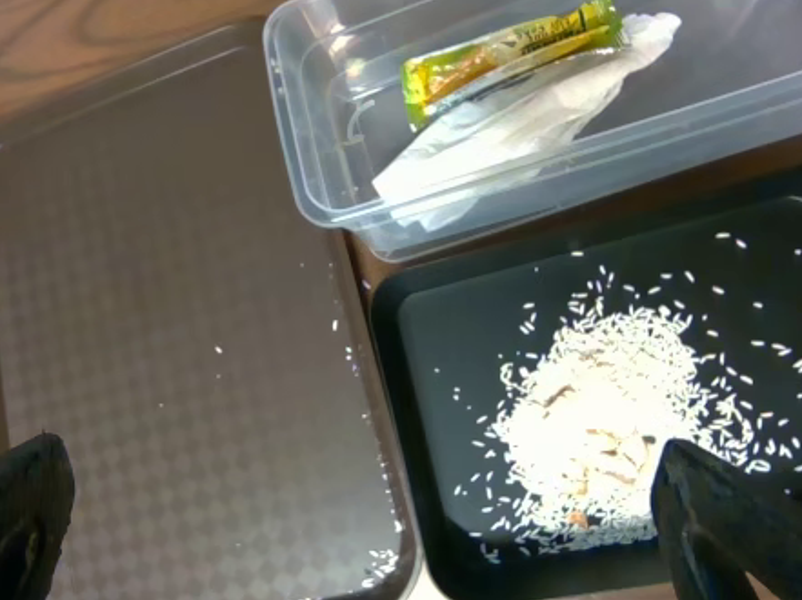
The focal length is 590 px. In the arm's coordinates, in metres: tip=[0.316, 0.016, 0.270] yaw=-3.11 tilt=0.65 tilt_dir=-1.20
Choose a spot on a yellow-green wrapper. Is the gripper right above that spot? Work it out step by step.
Yellow-green wrapper: at (508, 55)
Going straight down, the gripper lands at: (469, 411)
Error right in the image ~ 0.031 m
Error up in the image ~ 0.214 m
Image right, in the arm's axes = (cos(yaw), sin(yaw)) = (cos(-3.11), sin(-3.11)) = (-1.000, -0.032)
Image up, in the arm's axes = (-sin(yaw), cos(yaw)) = (0.032, -1.000)
Move = error right * image right + error up * image up = 0.031 * (-1.000, -0.032) + 0.214 * (0.032, -1.000) = (-0.024, -0.215) m
Goal = tip + move = (0.316, 0.016) + (-0.024, -0.215) = (0.292, -0.199) m
Distance to move = sqrt((-0.024)**2 + (-0.215)**2) = 0.216 m
Lined up (within 0.02 m)? 0.216 >= 0.02, so no
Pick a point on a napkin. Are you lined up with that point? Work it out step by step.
Napkin: at (508, 122)
Going straight down, the gripper lands at: (469, 411)
Error right in the image ~ 0.029 m
Error up in the image ~ 0.170 m
Image right, in the arm's axes = (cos(yaw), sin(yaw)) = (cos(-3.11), sin(-3.11)) = (-1.000, -0.032)
Image up, in the arm's axes = (-sin(yaw), cos(yaw)) = (0.032, -1.000)
Move = error right * image right + error up * image up = 0.029 * (-1.000, -0.032) + 0.170 * (0.032, -1.000) = (-0.024, -0.171) m
Goal = tip + move = (0.316, 0.016) + (-0.024, -0.171) = (0.292, -0.155) m
Distance to move = sqrt((-0.024)**2 + (-0.171)**2) = 0.173 m
Lined up (within 0.02 m)? 0.173 >= 0.02, so no
